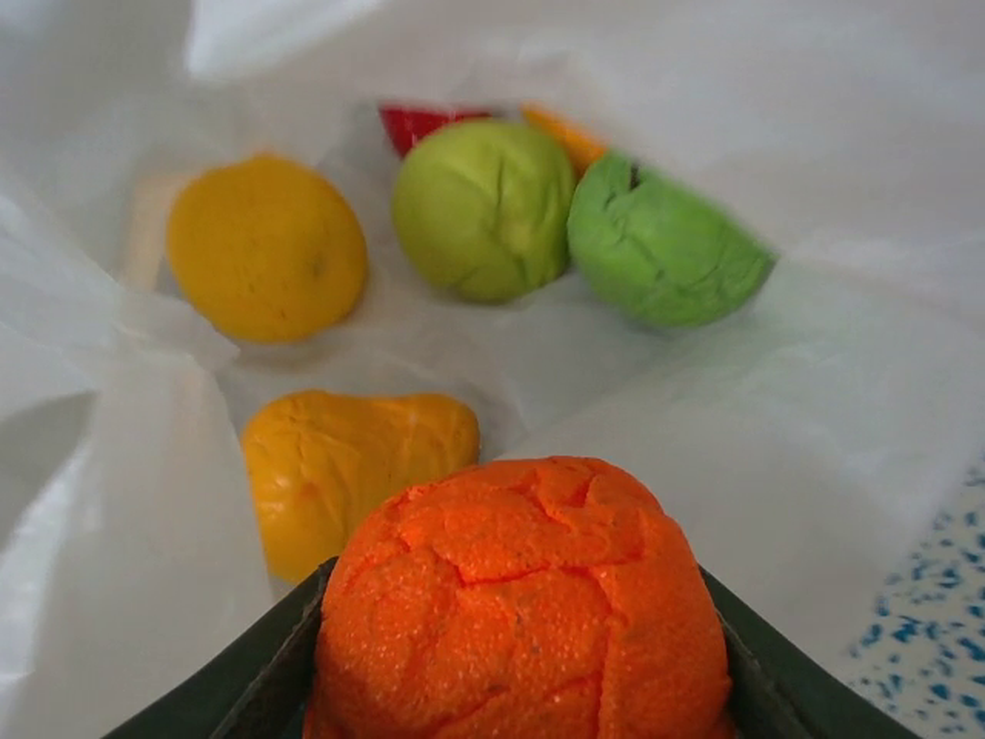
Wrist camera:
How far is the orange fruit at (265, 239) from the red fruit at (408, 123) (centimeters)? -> Close to 9.3 centimeters.
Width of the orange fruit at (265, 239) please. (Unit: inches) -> 2.9 inches or so.
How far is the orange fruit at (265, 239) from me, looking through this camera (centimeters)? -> That's 23.1 centimeters.
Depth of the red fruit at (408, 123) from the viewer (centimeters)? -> It's 27.8 centimeters away.
